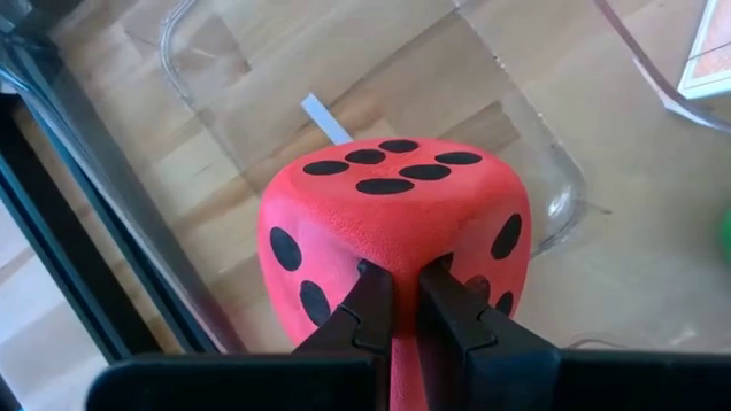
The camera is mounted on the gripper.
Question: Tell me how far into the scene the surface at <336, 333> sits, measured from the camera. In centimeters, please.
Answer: 6.4 centimeters

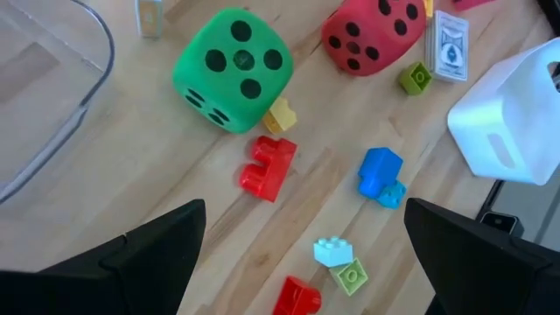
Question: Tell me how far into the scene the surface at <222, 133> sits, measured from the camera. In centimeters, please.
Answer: 29.3 centimeters

